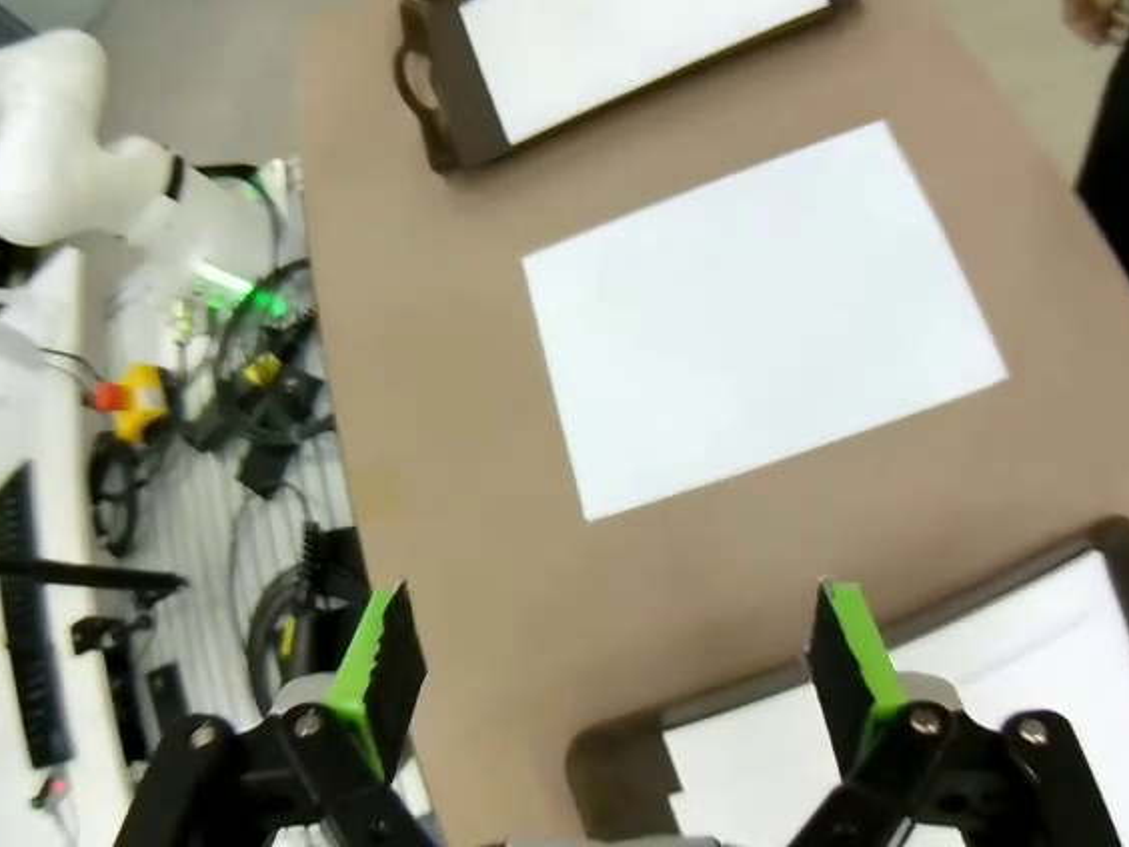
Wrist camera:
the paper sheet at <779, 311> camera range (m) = 0.480
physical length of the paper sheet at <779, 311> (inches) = 11.7
